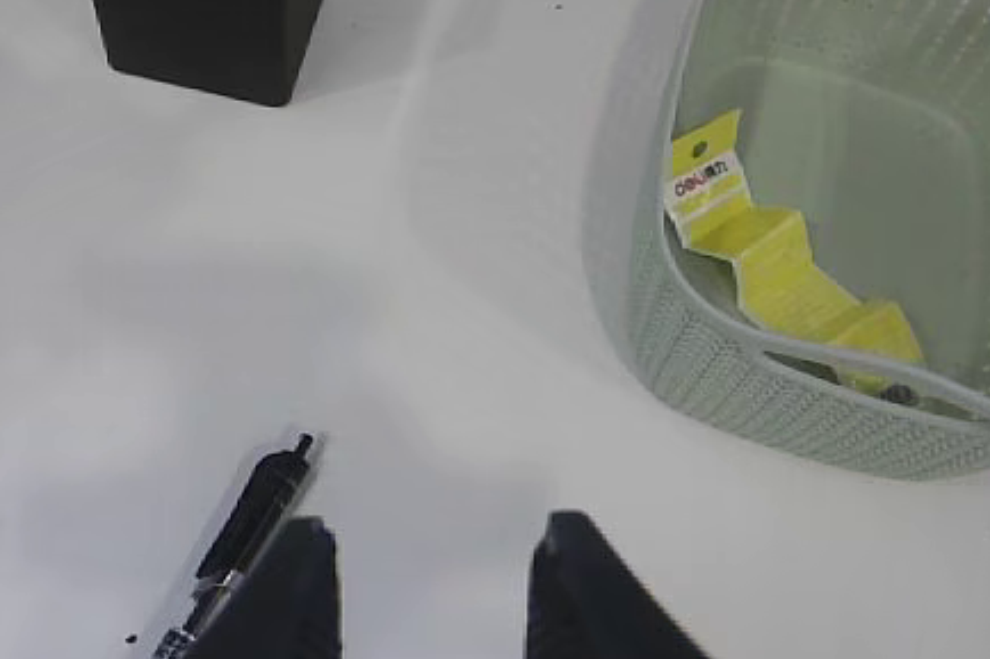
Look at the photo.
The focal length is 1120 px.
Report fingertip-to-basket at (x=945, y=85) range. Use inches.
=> Approximately 16.5 inches
